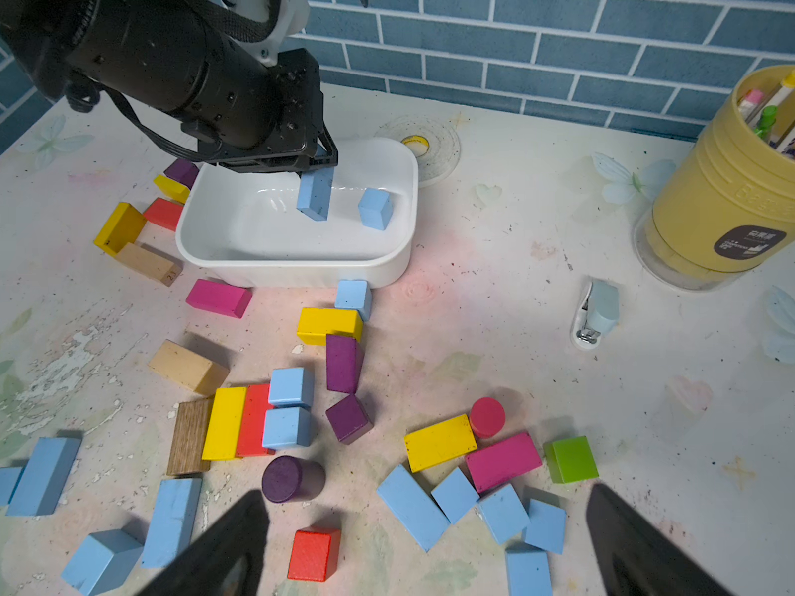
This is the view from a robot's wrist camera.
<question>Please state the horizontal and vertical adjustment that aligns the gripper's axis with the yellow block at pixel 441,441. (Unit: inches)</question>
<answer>0.7 in right, 5.6 in down.</answer>
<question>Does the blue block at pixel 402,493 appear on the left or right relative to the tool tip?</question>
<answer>Left.</answer>
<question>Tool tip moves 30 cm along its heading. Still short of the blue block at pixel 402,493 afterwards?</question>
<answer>No.</answer>
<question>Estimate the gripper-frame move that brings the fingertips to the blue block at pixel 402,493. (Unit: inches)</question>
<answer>0.6 in left, 6.5 in down, 4.9 in forward.</answer>
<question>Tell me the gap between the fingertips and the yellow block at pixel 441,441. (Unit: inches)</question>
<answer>8.3 in.</answer>
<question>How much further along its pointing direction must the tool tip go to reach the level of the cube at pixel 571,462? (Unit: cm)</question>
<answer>13.0 cm.</answer>
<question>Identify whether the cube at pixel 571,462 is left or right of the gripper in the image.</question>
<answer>Right.</answer>
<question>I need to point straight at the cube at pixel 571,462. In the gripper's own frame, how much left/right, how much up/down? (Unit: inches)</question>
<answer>4.8 in right, 5.4 in down.</answer>
